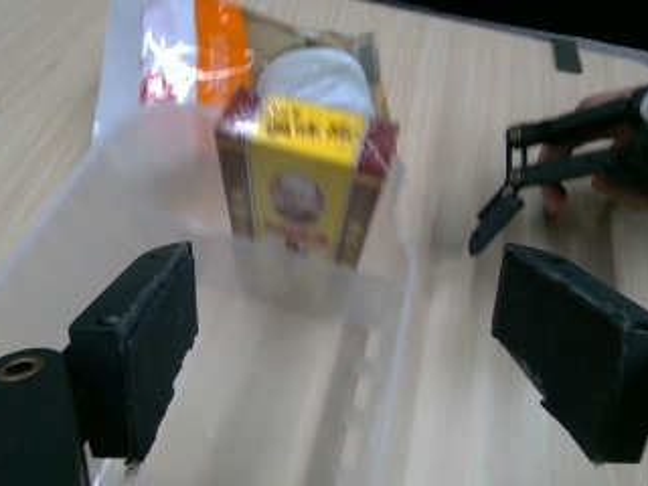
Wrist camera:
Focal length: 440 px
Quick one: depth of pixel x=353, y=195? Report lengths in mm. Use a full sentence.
The camera depth at pixel x=353, y=195 is 172 mm.
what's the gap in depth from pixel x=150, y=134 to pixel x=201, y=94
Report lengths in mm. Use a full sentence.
The depth of pixel x=201, y=94 exceeds that of pixel x=150, y=134 by 81 mm.
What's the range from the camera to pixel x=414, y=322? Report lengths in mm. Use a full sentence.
The camera depth at pixel x=414, y=322 is 250 mm.
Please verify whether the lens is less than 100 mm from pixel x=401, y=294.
No
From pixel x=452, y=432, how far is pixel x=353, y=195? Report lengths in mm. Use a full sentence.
A string stretched from pixel x=452, y=432 to pixel x=353, y=195 would measure 134 mm.
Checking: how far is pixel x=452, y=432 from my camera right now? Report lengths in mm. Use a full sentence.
From the viewpoint of this photo, pixel x=452, y=432 is 221 mm away.
